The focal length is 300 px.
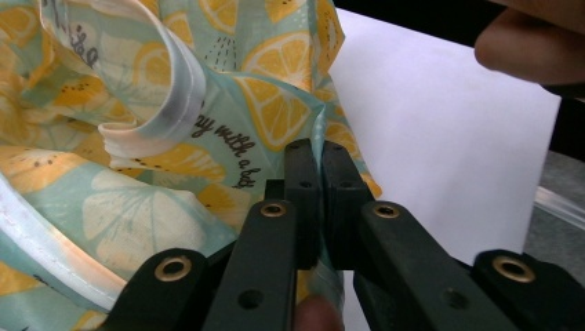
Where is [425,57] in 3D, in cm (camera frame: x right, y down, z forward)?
(13.5, -10.8, 29.9)

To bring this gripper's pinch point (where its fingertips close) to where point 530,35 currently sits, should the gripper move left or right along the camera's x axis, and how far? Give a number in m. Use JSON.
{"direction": "right", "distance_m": 0.068}

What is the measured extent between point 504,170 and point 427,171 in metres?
0.054

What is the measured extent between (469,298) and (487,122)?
23.0cm

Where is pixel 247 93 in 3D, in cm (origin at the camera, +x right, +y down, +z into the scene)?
(-1.5, -2.4, 10.1)

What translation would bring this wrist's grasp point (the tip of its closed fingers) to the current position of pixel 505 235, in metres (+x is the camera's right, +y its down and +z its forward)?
(0.111, 0.033, 0.056)

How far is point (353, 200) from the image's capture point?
8.1cm

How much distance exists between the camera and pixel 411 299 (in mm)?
50

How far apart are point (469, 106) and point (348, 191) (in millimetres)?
219

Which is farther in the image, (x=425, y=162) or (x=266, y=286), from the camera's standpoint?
(x=425, y=162)

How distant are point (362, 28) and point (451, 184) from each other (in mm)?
225

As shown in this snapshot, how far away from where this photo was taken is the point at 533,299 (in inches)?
2.00

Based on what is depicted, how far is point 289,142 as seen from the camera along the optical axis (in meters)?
0.112

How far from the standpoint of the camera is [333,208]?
8.3cm

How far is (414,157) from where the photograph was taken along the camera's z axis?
0.674ft

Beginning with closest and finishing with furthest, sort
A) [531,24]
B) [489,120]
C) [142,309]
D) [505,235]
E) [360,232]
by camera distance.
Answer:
[142,309] < [360,232] < [531,24] < [505,235] < [489,120]

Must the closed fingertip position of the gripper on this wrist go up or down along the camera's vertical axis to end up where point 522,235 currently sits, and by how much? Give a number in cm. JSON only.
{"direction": "down", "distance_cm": 3.4}

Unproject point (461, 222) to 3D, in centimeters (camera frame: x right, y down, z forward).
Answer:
(9.9, 3.4, 17.2)

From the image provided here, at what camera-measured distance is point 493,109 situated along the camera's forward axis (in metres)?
0.244

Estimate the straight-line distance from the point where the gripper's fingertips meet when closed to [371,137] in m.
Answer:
0.119

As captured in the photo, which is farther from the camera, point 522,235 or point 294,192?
point 522,235

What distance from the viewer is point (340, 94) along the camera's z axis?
250mm

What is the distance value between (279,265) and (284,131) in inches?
2.43

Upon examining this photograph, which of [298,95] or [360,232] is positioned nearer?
[360,232]

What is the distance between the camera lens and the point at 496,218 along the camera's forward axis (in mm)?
175

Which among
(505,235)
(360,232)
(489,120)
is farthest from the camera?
(489,120)

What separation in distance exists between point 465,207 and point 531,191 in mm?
50
